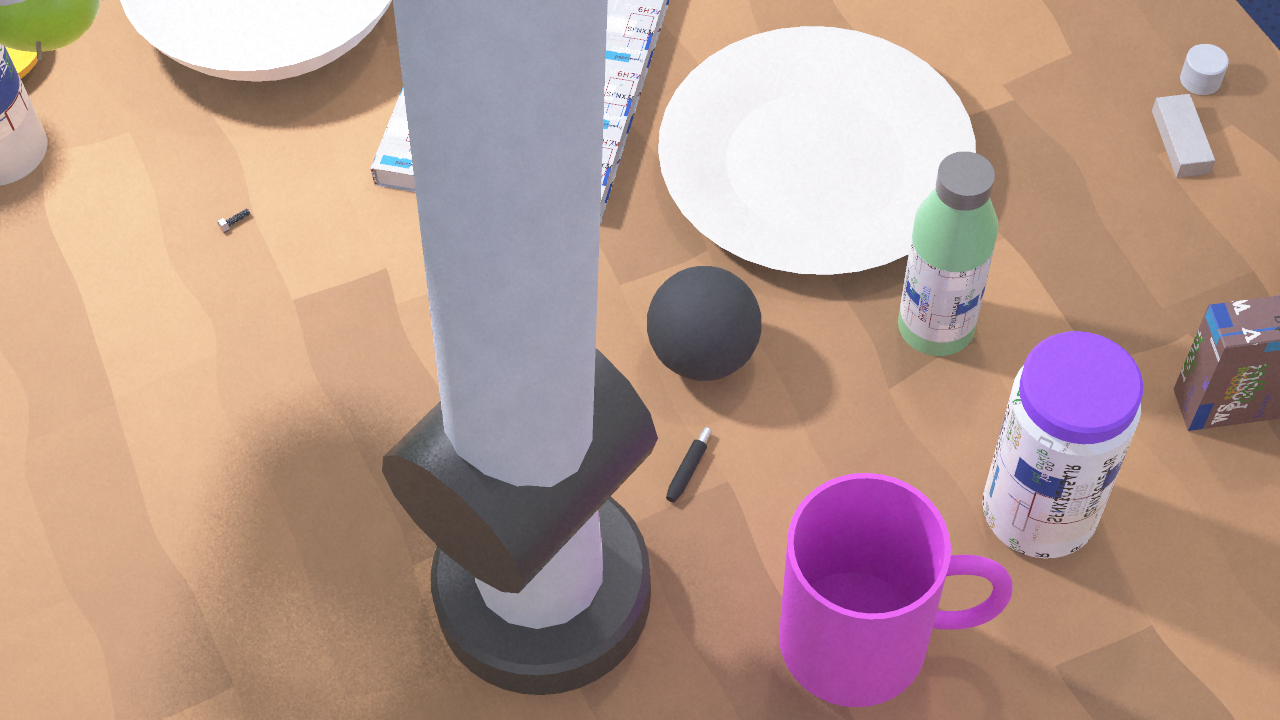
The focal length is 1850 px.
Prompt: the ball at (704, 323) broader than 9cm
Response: No

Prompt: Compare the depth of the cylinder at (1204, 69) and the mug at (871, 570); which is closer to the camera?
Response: The mug

